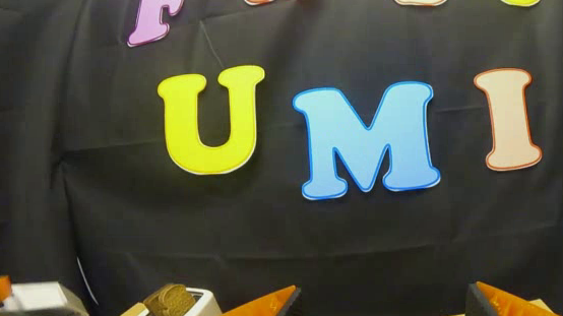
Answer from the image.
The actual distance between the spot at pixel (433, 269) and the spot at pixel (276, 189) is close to 43.2 cm.
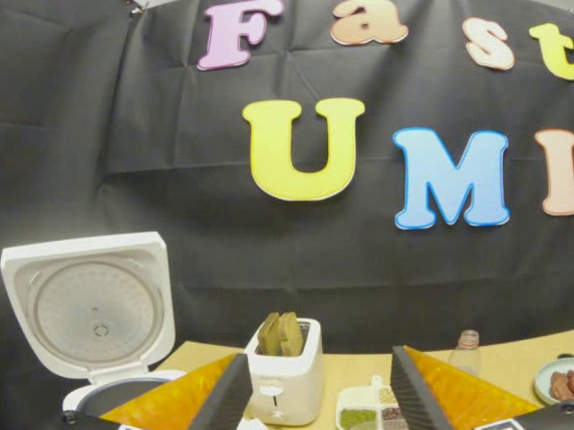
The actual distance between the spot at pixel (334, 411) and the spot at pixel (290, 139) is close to 80.5 cm.
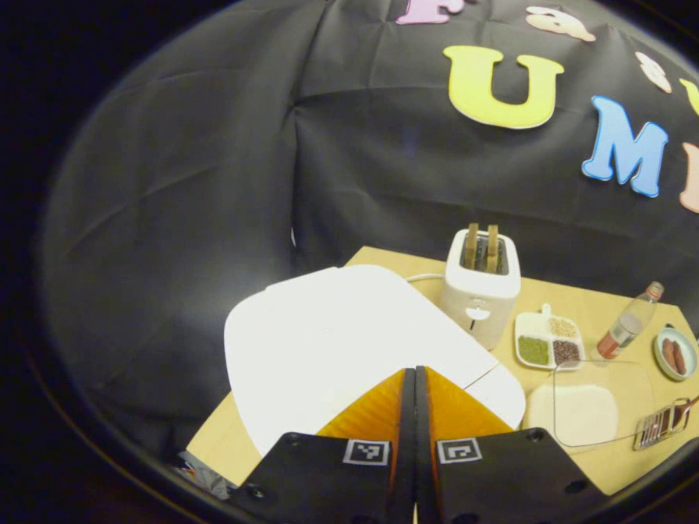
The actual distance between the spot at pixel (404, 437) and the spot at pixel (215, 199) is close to 80.4 cm.
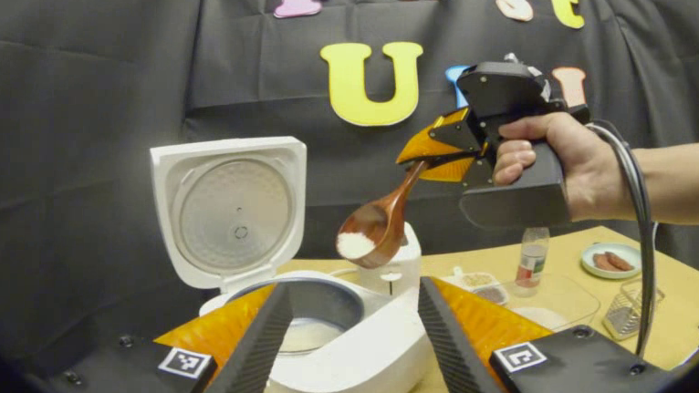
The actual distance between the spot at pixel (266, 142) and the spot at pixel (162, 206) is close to 18.5 cm.
